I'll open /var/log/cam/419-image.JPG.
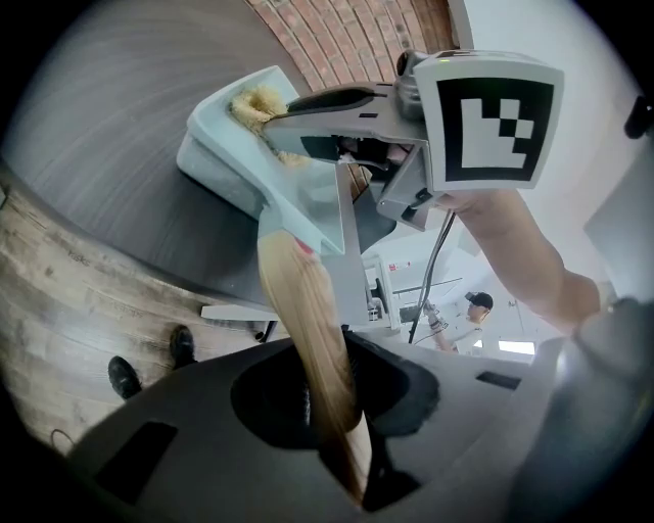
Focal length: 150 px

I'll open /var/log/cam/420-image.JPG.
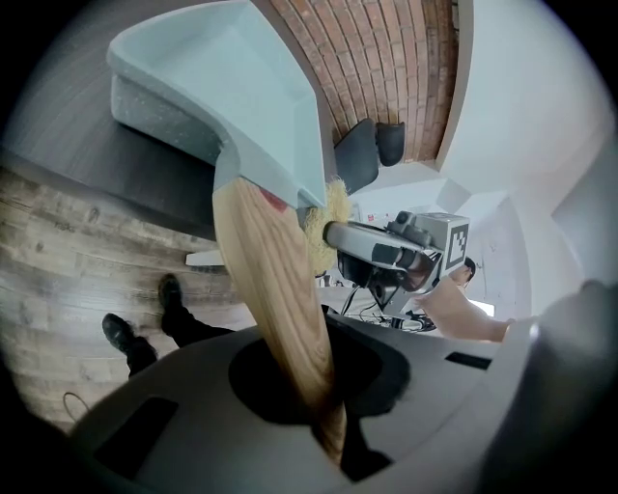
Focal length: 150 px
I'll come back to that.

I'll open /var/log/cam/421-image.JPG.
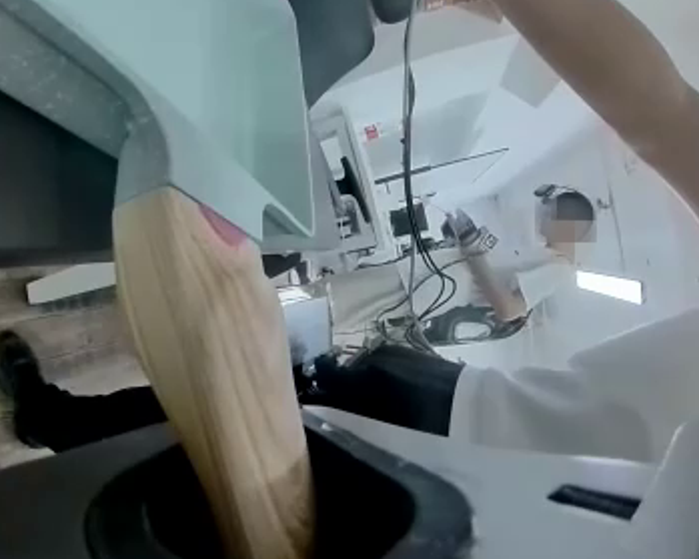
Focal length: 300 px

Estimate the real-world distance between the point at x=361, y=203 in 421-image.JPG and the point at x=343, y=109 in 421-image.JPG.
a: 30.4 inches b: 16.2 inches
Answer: b
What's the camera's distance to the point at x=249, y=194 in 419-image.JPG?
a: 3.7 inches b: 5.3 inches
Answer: a
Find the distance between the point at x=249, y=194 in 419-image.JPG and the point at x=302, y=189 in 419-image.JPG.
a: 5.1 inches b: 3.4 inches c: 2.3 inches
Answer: b
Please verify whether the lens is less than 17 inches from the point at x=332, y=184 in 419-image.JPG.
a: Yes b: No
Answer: a
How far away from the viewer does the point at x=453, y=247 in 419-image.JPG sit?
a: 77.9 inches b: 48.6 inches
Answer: b
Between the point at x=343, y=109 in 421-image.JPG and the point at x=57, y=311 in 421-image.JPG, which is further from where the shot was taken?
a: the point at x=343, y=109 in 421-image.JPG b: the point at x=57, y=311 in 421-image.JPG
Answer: a
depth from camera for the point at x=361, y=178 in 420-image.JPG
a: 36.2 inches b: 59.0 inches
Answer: a
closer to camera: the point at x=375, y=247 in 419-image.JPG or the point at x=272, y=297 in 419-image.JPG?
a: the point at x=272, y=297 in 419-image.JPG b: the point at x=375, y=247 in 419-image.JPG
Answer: a
